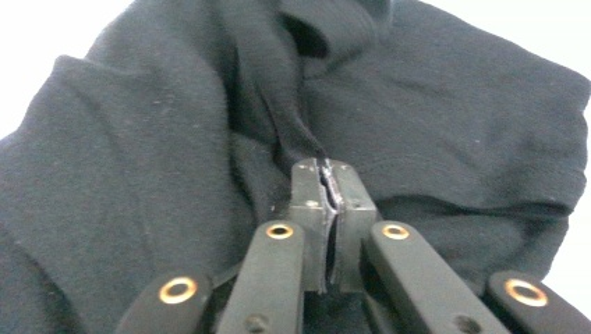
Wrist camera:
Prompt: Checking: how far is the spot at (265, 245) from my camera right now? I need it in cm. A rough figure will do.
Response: 7 centimeters

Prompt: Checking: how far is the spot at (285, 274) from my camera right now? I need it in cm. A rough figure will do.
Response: 6 centimeters

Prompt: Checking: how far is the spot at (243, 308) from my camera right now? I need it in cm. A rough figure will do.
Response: 5 centimeters

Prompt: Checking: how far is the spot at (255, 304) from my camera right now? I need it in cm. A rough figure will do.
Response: 5 centimeters

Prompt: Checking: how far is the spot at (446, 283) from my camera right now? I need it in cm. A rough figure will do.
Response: 6 centimeters

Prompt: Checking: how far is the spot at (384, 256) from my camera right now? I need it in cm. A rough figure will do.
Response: 7 centimeters

